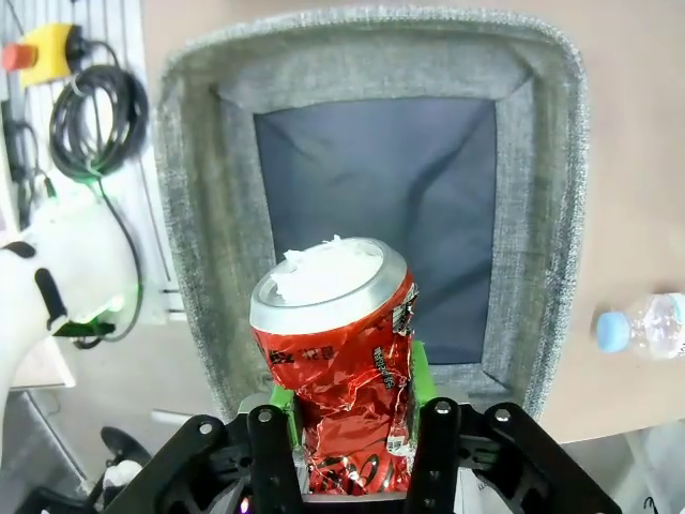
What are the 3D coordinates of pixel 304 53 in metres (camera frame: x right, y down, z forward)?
(-0.024, -0.133, 0.220)

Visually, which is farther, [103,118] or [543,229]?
[103,118]

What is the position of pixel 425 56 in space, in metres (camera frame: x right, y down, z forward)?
(0.051, -0.128, 0.213)

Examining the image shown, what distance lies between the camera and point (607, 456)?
1.24 metres

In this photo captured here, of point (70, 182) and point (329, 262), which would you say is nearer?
point (329, 262)

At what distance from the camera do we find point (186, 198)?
21.0cm

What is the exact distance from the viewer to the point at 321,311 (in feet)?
0.37

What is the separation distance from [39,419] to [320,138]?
2872 millimetres

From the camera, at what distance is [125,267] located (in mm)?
443

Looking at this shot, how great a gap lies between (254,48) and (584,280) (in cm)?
29.0

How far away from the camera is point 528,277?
0.25 metres

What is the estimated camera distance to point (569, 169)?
0.558 feet

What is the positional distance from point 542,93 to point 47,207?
0.57 m

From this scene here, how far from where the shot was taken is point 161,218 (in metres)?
0.45

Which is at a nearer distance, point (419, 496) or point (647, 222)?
point (419, 496)

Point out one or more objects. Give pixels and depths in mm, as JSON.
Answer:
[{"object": "red can", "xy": [337, 354], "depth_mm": 113}, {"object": "basket", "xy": [194, 214], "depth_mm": 219}]

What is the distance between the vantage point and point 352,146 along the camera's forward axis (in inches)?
9.82

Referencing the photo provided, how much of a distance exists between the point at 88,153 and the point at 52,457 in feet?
9.13
